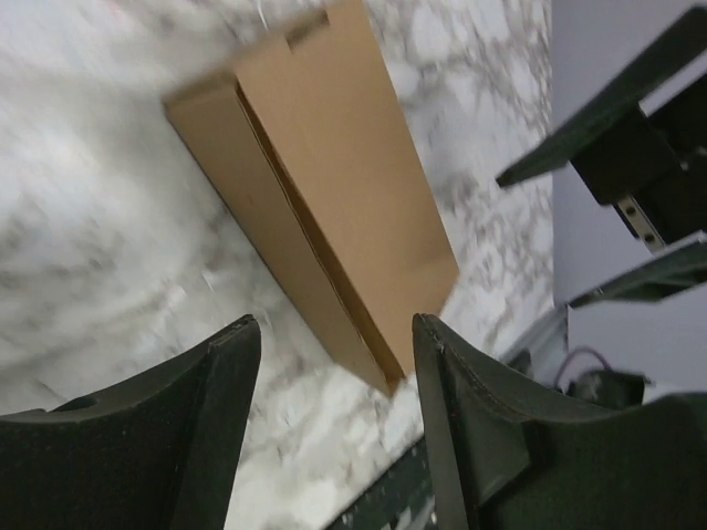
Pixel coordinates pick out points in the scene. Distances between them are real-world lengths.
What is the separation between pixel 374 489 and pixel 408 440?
0.172 ft

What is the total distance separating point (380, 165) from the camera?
216 mm

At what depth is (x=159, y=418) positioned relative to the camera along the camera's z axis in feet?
0.238

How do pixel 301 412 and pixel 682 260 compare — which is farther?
pixel 301 412

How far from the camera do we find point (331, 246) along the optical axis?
0.620 ft

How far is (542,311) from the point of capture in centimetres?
65.6

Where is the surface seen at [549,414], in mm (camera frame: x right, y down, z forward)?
(29, 22, 63)

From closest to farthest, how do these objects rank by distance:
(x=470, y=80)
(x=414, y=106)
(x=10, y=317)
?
(x=10, y=317) → (x=414, y=106) → (x=470, y=80)

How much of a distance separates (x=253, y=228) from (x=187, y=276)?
1.46 inches

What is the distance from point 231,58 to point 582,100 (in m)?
0.628

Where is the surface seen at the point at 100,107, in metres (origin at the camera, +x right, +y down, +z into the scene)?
(-0.096, -0.059, 0.164)

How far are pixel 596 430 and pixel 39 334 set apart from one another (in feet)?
0.567

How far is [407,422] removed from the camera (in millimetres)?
353

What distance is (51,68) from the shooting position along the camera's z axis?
0.151 meters

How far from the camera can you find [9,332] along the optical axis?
0.473 feet

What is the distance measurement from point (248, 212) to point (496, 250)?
0.360 meters

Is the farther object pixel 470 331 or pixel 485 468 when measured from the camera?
pixel 470 331

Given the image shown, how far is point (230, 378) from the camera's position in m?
0.112

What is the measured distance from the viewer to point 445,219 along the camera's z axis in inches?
15.36

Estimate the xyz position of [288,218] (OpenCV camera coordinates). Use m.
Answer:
(-0.027, -0.019, 0.182)

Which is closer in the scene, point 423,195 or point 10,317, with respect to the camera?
point 10,317

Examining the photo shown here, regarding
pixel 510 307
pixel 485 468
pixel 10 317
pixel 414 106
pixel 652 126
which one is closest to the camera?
pixel 485 468

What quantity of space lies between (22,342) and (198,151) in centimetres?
9.8
